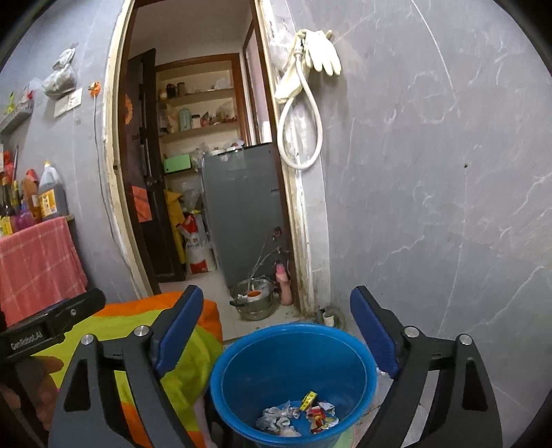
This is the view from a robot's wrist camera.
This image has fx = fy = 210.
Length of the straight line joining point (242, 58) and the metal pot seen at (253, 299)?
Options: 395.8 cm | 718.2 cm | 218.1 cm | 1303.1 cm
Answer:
218.1 cm
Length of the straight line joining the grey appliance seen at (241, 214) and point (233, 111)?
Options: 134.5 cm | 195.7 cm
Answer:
134.5 cm
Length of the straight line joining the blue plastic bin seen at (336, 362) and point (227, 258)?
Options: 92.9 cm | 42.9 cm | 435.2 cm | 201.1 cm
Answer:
92.9 cm
